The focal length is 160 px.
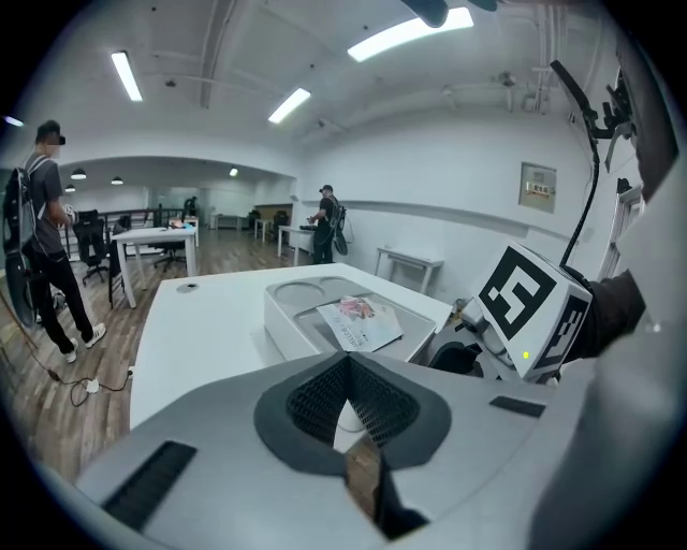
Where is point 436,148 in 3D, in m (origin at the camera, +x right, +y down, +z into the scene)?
(1.278, -1.756, 1.813)

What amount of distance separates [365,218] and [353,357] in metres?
3.009

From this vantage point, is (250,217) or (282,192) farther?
(250,217)

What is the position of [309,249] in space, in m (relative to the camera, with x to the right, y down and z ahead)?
(-0.960, -0.574, 4.142)

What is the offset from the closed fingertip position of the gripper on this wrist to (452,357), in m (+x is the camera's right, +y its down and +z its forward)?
(0.112, 0.043, 0.042)

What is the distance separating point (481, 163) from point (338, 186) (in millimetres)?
2576

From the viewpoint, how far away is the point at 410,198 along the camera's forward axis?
87.76 inches

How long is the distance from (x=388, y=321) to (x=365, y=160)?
323.7cm

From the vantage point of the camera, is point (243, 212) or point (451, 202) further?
point (243, 212)

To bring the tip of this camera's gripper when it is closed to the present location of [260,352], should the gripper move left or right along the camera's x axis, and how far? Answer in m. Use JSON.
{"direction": "left", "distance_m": 0.147}

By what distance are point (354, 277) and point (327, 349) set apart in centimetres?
54.4

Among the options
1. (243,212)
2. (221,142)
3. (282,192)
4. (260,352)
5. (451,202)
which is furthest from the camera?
(243,212)

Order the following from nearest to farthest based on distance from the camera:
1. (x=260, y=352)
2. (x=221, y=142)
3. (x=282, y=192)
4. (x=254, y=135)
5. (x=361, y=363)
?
(x=361, y=363) < (x=260, y=352) < (x=221, y=142) < (x=254, y=135) < (x=282, y=192)

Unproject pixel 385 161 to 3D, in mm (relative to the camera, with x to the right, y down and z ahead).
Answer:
(660, -1854, 2389)

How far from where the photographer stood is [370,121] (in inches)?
94.87

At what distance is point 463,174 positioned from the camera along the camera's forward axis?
1.665 m

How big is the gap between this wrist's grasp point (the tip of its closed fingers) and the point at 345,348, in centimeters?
7.1

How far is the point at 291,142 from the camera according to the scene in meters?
3.409

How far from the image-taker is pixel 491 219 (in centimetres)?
157.3

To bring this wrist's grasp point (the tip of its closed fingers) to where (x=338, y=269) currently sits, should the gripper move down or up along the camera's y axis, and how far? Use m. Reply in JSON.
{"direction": "up", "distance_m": 0.066}

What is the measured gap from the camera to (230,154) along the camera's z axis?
269.5cm

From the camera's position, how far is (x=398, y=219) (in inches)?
97.05

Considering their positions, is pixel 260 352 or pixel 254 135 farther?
pixel 254 135

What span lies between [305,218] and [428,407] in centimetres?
450.6

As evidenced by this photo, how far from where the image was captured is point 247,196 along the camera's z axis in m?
5.024

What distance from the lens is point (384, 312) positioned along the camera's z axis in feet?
0.855

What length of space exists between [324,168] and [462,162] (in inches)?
112.66
